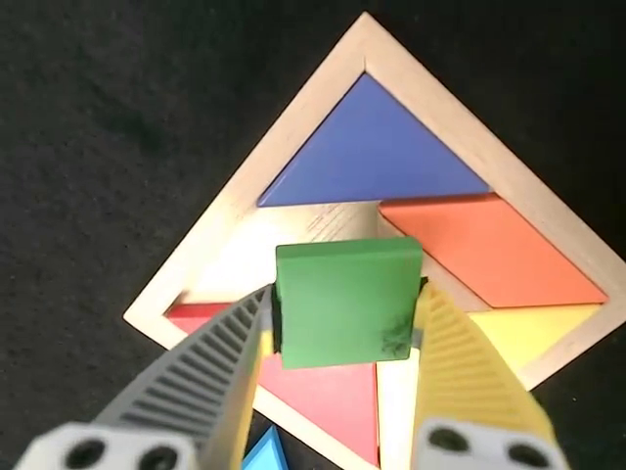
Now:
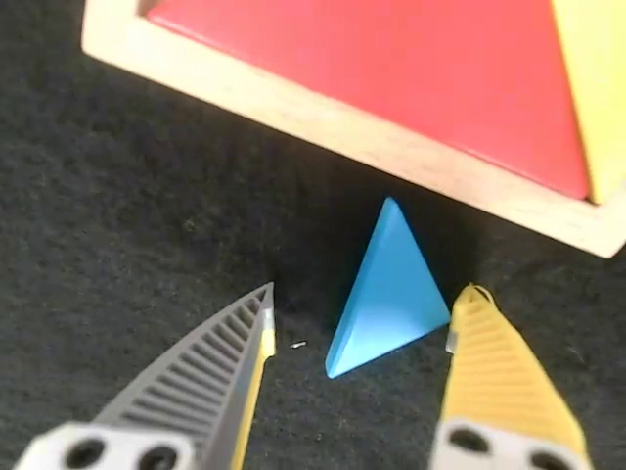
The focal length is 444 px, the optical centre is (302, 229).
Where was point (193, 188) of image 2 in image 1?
hidden
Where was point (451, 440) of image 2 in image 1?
on the gripper
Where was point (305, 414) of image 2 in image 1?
out of view
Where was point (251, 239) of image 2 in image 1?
hidden
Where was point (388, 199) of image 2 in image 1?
[269, 431]
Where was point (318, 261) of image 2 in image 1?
hidden
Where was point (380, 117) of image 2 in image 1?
[278, 394]
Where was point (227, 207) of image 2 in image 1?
hidden
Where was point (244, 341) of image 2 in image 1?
on the gripper
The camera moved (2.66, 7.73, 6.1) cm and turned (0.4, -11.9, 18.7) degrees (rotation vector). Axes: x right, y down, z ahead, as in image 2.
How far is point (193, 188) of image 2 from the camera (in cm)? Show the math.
Match in image 1: hidden, so can't triangulate
Depth ≈ 11.0 cm
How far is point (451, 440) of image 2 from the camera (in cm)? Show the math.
Match in image 1: it moves with the camera, so can't triangulate
Depth ≈ 7.4 cm
